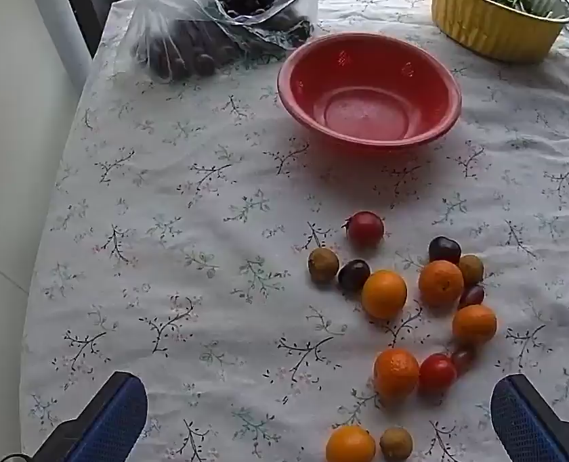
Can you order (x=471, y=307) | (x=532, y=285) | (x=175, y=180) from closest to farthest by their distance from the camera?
(x=471, y=307) → (x=532, y=285) → (x=175, y=180)

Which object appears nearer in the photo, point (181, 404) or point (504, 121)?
point (181, 404)

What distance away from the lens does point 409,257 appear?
37.7 cm

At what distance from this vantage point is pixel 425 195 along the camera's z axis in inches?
16.21

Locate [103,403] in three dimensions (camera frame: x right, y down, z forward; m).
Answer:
(-0.046, 0.042, 0.091)

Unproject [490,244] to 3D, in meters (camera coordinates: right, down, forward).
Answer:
(0.201, 0.011, 0.375)

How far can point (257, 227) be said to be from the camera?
1.308 feet

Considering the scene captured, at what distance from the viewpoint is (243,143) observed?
18.00 inches

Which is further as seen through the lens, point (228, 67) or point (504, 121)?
point (228, 67)

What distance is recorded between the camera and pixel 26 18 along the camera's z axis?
0.488 meters

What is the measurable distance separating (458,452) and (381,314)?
0.445 feet

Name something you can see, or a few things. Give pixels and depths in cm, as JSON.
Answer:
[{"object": "empty red bowl", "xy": [369, 98], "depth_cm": 48.6}, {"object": "desk", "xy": [169, 205], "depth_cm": 42.0}, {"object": "brownish fruit", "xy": [396, 443], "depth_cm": 27.7}]

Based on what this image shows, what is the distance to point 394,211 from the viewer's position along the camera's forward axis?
40.4cm

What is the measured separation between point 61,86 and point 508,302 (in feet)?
2.389

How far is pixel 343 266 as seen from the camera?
14.07 inches

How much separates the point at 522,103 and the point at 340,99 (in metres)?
0.252

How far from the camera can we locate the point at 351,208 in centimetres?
40.8

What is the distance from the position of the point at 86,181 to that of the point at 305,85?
0.904ft
